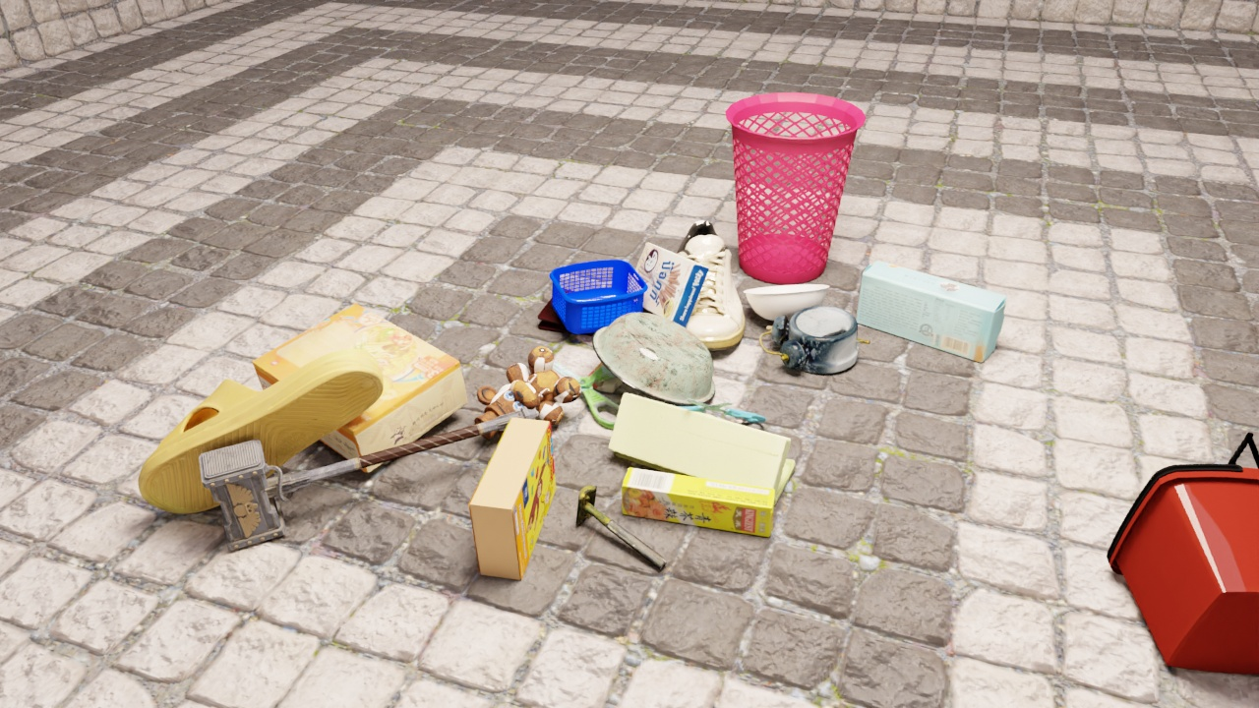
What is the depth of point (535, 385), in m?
0.97
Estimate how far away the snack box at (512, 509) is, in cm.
85.7
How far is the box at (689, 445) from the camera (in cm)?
93.8
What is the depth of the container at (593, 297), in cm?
117.1
